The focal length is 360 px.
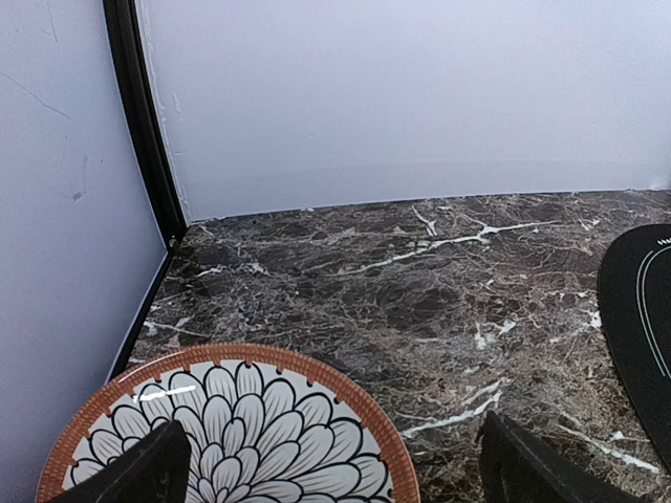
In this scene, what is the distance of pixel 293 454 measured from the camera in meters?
0.18

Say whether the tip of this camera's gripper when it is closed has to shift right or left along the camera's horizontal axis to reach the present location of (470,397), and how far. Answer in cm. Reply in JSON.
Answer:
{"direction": "right", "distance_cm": 9.2}

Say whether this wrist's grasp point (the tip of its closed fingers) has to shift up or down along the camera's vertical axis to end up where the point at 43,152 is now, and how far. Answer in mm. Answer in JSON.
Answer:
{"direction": "up", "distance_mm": 139}

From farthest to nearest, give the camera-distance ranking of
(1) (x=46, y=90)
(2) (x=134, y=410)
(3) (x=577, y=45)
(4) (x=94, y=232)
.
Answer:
(3) (x=577, y=45)
(4) (x=94, y=232)
(1) (x=46, y=90)
(2) (x=134, y=410)

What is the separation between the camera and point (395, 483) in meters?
0.14

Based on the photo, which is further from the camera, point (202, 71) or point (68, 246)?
point (202, 71)

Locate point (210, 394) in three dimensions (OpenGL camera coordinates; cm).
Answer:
(-7.4, -9.0, -21.0)

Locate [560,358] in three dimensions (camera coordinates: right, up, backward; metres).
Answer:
(0.175, -0.079, -0.221)

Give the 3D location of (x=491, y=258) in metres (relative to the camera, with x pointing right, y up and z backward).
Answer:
(0.163, -0.005, -0.331)

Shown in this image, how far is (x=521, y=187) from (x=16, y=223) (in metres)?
0.59

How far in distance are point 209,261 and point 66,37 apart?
281 millimetres

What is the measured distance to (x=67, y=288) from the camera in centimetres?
25.6

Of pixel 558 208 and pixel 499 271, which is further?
pixel 558 208

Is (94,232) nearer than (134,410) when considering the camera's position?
No

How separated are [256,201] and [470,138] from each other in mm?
296

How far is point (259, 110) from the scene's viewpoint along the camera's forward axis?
405 millimetres

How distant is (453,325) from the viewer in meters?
0.27

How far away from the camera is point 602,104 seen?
0.39 meters

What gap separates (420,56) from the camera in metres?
0.37

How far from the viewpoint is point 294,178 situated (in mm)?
457

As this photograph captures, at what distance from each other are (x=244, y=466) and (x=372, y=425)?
0.08m

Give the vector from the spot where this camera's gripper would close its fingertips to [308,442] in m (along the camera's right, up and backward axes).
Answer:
(-0.012, -0.053, -0.092)

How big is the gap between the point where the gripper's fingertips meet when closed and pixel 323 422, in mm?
105

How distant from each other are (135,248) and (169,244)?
0.08 m

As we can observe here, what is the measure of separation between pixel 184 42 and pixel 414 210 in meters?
0.34

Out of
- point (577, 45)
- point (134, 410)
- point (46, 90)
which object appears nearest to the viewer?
point (134, 410)

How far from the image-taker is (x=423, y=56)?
1.203 feet
